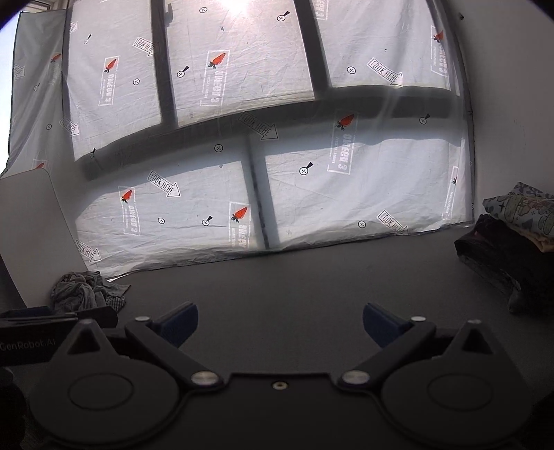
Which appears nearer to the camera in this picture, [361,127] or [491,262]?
[491,262]

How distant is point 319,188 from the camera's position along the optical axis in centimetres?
85.5

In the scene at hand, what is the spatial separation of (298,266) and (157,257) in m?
0.594

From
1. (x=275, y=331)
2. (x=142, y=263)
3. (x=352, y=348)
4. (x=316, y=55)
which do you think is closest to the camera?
(x=352, y=348)

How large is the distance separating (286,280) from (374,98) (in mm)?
655

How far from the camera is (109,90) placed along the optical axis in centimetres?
71.0

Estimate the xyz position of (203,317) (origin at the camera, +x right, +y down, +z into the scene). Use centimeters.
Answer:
(-20.8, 20.2, 63.2)

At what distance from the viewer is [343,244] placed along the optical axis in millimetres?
920

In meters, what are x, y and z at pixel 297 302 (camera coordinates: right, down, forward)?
(0.038, 0.158, 0.641)

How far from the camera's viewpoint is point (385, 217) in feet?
2.978

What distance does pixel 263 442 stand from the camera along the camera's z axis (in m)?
0.037

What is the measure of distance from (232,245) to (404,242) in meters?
0.632

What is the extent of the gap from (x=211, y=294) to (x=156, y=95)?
2.347 ft

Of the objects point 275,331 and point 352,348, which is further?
point 275,331

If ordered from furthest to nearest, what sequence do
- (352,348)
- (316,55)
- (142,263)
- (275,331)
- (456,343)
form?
(142,263) > (316,55) > (275,331) > (352,348) > (456,343)

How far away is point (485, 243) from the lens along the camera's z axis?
1.697ft

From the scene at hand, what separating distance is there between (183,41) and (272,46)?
0.325 metres

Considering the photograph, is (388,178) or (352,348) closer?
(352,348)

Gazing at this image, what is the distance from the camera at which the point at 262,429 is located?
1.58 inches

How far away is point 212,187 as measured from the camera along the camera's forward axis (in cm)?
86.0

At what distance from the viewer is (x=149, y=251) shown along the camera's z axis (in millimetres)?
975

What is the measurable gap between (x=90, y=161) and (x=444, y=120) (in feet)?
4.513

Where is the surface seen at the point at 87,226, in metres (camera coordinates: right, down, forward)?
(-0.833, -0.057, 0.866)
